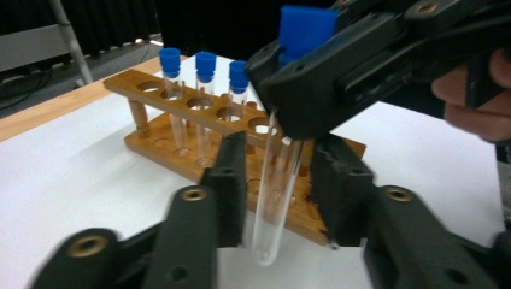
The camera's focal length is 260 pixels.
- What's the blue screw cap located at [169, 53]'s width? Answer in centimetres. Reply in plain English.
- The width of the blue screw cap located at [169, 53] is 1.5 centimetres.
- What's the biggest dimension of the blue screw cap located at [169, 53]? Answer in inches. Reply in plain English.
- The span of the blue screw cap located at [169, 53] along its longest direction is 0.9 inches.
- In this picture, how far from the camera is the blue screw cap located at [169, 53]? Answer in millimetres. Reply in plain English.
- The blue screw cap located at [169, 53] appears at a camera distance of 203 millimetres.
